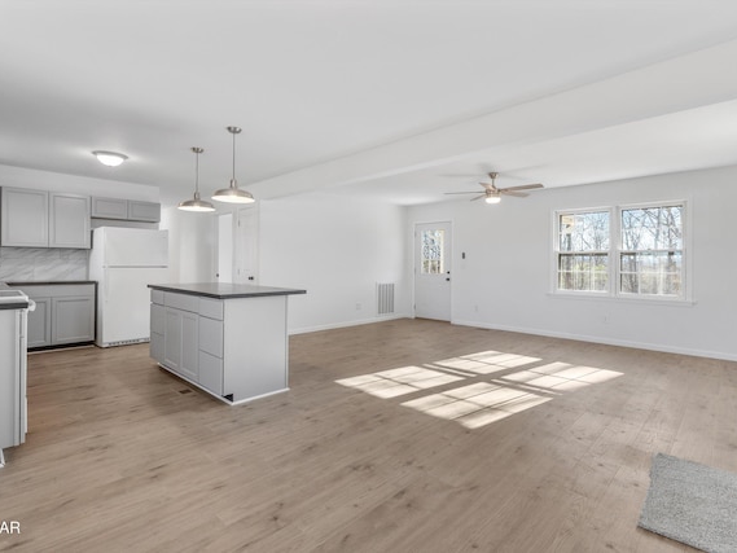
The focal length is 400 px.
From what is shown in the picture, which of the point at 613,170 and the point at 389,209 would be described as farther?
the point at 389,209

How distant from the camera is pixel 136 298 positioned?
18.7 ft

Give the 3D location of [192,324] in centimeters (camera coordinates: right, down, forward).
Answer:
(-164, 45, 373)

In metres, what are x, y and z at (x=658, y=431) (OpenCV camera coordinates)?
(2.12, 1.13, 2.84)

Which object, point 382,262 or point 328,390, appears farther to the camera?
point 382,262

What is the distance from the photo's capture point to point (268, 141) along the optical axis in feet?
14.1

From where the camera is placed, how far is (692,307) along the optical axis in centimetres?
520

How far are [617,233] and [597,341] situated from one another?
65.5 inches

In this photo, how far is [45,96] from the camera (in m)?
3.21

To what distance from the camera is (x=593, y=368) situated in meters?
4.56

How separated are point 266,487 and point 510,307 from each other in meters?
5.85

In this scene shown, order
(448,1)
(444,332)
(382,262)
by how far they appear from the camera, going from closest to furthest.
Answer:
(448,1) < (444,332) < (382,262)

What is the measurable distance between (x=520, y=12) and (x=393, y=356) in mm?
3923

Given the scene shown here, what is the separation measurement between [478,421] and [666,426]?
4.61 ft

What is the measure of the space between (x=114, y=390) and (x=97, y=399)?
0.25m

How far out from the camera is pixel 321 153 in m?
4.74

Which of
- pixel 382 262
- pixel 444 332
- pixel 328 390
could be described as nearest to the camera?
pixel 328 390

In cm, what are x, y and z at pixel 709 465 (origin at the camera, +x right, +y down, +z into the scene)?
(207, 115, 235)

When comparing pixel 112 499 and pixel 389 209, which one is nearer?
pixel 112 499

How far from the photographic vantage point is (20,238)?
5300 mm

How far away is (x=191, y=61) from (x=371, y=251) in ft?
18.9

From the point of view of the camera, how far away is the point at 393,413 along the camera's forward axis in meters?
3.18

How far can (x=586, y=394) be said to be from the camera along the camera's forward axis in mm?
3658
